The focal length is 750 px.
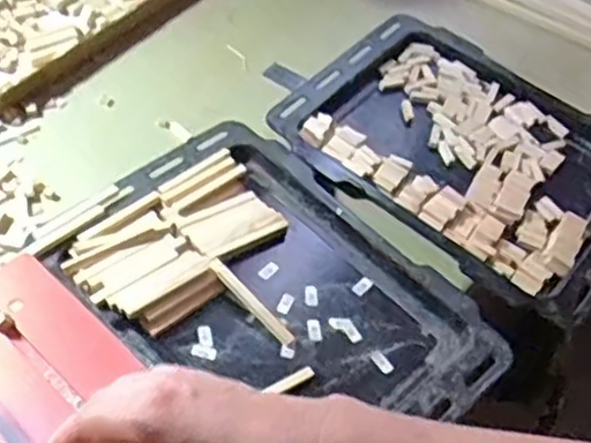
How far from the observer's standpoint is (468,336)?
0.631m

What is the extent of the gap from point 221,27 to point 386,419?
61.3 centimetres

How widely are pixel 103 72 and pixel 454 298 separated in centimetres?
43.7

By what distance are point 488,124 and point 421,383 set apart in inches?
12.48

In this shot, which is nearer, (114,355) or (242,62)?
(114,355)

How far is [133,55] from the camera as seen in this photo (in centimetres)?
81.3

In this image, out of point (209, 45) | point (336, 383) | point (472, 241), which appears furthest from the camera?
point (209, 45)

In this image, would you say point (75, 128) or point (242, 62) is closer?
point (75, 128)

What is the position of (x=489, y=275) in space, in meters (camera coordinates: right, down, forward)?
(0.169, 0.047, 0.672)

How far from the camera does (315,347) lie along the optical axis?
621 millimetres

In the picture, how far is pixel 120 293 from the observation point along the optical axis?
605mm

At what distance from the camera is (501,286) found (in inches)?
26.30

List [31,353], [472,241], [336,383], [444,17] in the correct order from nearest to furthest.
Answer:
[31,353] < [336,383] < [472,241] < [444,17]

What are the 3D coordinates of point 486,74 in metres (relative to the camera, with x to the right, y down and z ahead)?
(0.208, -0.161, 0.834)

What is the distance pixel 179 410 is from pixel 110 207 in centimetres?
33.6

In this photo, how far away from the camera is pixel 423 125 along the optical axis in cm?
79.8

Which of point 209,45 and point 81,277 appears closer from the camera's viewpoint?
point 81,277

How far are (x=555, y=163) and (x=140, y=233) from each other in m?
0.423

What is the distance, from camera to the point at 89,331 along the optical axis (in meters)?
0.472

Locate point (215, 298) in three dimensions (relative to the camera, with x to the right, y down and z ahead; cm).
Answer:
(-6.8, 6.5, 63.0)

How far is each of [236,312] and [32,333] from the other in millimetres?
203

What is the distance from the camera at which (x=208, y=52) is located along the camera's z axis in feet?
2.774

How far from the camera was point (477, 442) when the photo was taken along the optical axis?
0.364 meters
